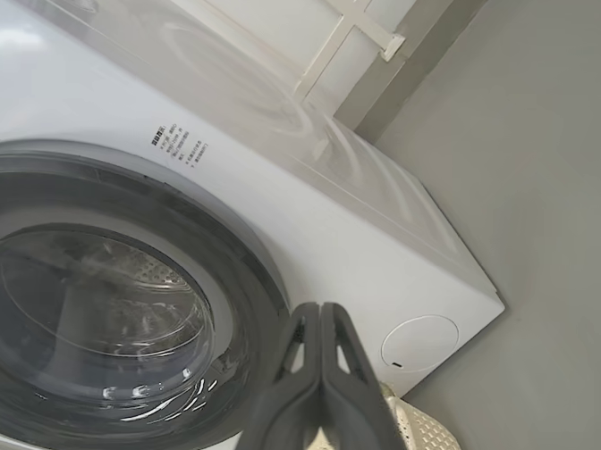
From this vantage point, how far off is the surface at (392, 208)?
Around 54.6 cm.
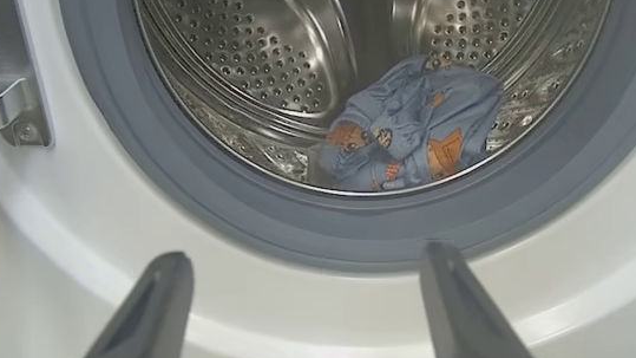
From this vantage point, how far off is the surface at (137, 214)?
Around 34.3 cm.
